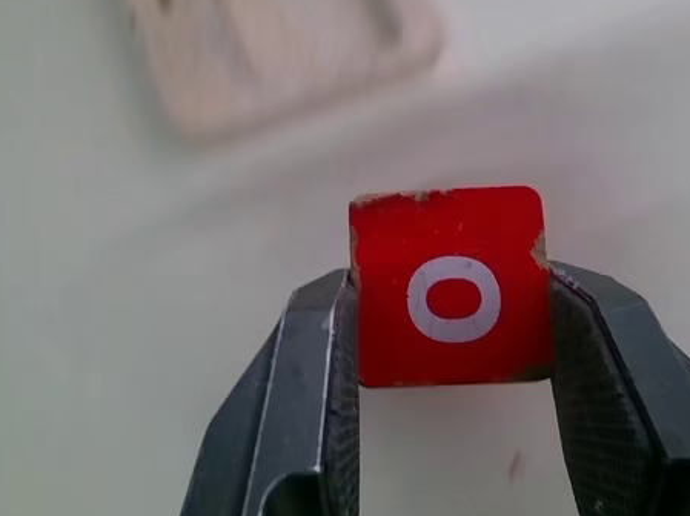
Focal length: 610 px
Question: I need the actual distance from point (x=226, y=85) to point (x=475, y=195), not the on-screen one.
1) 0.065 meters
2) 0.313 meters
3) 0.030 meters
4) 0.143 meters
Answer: 1) 0.065 meters

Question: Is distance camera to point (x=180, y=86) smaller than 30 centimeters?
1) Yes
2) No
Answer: 1) Yes

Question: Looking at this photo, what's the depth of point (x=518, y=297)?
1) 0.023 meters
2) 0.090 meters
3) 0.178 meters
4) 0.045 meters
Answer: 2) 0.090 meters

